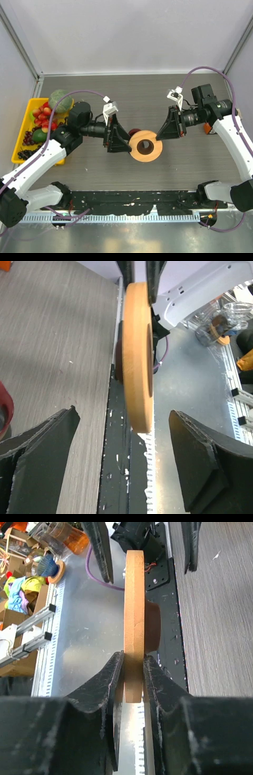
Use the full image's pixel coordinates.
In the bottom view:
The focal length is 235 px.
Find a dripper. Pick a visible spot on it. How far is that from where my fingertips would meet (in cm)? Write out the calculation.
Where the fingertips would meet: at (133, 659), depth ≈ 14.9 cm
Dripper: at (134, 607), depth ≈ 13.8 cm
Ahead = object depth - fingertip depth = 13.8 - 14.9 = -1.1 cm
Right of the fingertips ≈ 0.1 cm
Down from the fingertips ≈ -3.2 cm
Total distance = √(ahead² + right² + down²) = √((-1.1)² + 0.1² + (-3.2)²) = 3.4 cm
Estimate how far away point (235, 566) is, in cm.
45.1
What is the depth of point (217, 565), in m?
0.478
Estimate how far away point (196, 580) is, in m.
0.501
